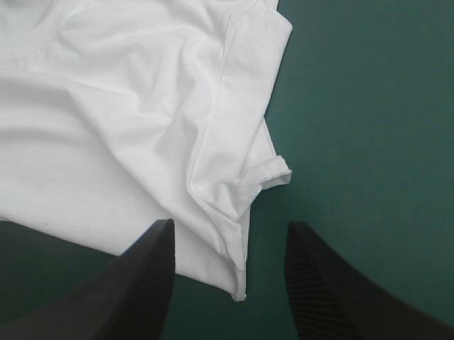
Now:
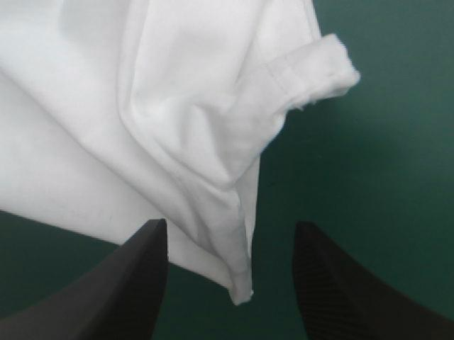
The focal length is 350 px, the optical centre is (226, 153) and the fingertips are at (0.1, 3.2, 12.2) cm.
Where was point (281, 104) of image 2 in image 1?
[260, 180]
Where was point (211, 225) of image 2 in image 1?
[228, 240]
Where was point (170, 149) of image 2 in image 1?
[209, 202]
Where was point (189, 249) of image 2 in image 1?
[209, 269]
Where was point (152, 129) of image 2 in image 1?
[200, 195]
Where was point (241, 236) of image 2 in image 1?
[242, 248]
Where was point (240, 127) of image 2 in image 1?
[243, 190]
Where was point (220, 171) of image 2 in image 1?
[233, 212]
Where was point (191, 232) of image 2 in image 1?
[216, 247]
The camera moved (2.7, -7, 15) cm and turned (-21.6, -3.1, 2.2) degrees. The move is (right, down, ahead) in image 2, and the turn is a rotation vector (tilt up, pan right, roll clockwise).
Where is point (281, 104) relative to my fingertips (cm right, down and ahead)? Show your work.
Match in image 1: (260, 180)
Lens distortion: small
With the camera's turn undone = (260, 180) rotated by (21.6, 3.1, -2.2) degrees = (280, 43)
Parallax in y = 43 - 104 = -61 px
Pixels from centre = 43 - 153 = -110 px
Depth = (focal length * move down - pixels from centre * move ahead) / parallax = (350 * (-7) - (-110) * 15) / (-61) = (-2450 - (-1650)) / (-61) = -800 / (-61) = 13.1 cm
Right of the camera = (x - centre x) * depth / focal length = (281 - 226) * 13.1 / 350 = 2.1 cm
Down from the camera = (y - centre y) * depth / focal length = (104 - 153) * 13.1 / 350 = -1.8 cm
Offset = (right, down, depth) - fingertips = (2.1, -1.8, 13.1) - (0.1, 3.2, 12.2) = (2.0, -5.0, 0.9) cm
Would closing now pinch that exact spot? no
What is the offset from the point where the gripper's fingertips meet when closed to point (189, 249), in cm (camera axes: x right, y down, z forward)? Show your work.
Match in image 1: (209, 269)
Lens distortion: small
With the camera's turn undone = (209, 269) rotated by (21.6, 3.1, -2.2) degrees = (230, 133)
Parallax in y = 133 - 249 = -116 px
Pixels from centre = 133 - 153 = -20 px
Depth = (focal length * move down - pixels from centre * move ahead) / parallax = (350 * (-7) - (-20) * 15) / (-116) = (-2450 - (-300)) / (-116) = -2150 / (-116) = 18.5 cm
Right of the camera = (x - centre x) * depth / focal length = (189 - 226) * 18.5 / 350 = -2.0 cm
Down from the camera = (y - centre y) * depth / focal length = (249 - 153) * 18.5 / 350 = 5.1 cm
Offset = (right, down, depth) - fingertips = (-2.0, 5.1, 18.5) - (0.1, 3.2, 12.2) = (-2.1, 1.9, 6.3) cm
Would closing now pinch that exact spot? no
